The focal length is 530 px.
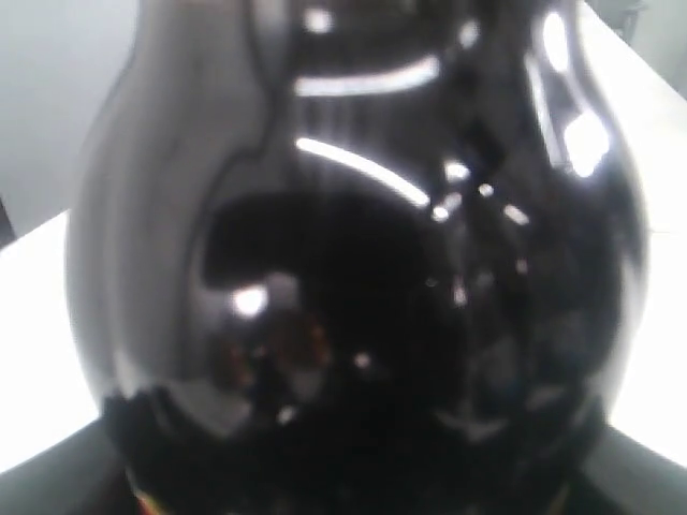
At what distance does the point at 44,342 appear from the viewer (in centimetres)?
36.5

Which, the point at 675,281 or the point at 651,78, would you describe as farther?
the point at 651,78

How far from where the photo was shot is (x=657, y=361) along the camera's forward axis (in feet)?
1.043

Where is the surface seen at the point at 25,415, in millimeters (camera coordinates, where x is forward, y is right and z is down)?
(306, -182, 105)

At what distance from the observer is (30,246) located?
491 mm

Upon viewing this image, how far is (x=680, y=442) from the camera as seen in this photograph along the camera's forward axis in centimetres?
26.8

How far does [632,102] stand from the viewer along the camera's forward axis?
0.748 m

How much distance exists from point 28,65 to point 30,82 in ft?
0.081

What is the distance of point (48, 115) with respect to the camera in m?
0.885

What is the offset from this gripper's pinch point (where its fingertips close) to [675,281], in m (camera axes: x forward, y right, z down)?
(0.266, 0.240, 0.003)

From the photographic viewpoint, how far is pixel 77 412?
30.6 cm

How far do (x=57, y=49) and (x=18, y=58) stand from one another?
6.7 centimetres

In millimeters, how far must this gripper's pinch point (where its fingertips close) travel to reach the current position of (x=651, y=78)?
920

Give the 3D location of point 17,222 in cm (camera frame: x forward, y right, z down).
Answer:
(87.2, -52.9, -1.8)

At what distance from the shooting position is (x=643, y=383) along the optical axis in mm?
304

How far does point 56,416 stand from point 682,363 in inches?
14.37

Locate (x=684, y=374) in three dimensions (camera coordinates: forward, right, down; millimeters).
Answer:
(307, 197, 81)

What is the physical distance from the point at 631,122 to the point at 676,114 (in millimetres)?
74

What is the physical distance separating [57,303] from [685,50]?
75.98 inches

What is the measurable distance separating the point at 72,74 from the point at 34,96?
0.076m

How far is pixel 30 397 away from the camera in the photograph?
319 mm
